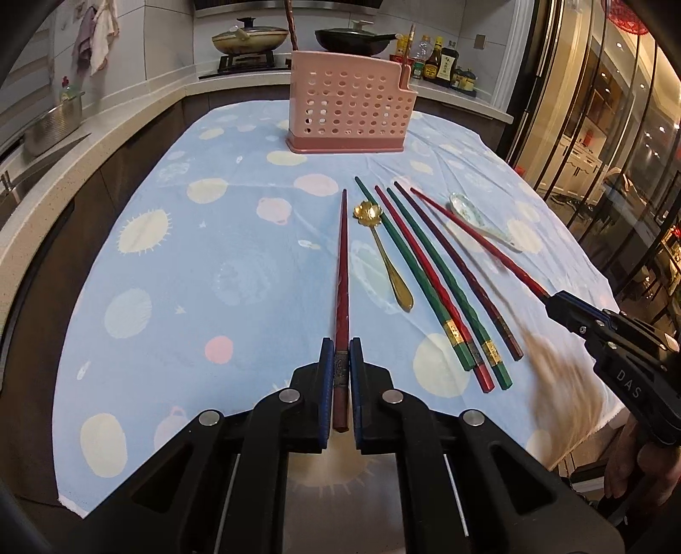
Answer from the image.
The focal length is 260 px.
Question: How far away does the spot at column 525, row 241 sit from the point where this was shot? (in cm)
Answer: Approx. 27.4 cm

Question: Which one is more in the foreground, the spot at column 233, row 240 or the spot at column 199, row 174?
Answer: The spot at column 233, row 240

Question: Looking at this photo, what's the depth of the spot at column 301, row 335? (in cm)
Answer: Approx. 16.3 cm

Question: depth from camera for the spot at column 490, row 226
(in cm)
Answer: Approx. 27.8 cm

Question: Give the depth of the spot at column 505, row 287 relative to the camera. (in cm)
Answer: Approx. 21.6 cm

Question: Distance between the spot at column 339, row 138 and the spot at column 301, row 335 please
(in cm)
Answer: Approx. 28.8 cm

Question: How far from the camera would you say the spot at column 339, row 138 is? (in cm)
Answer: Approx. 33.3 cm

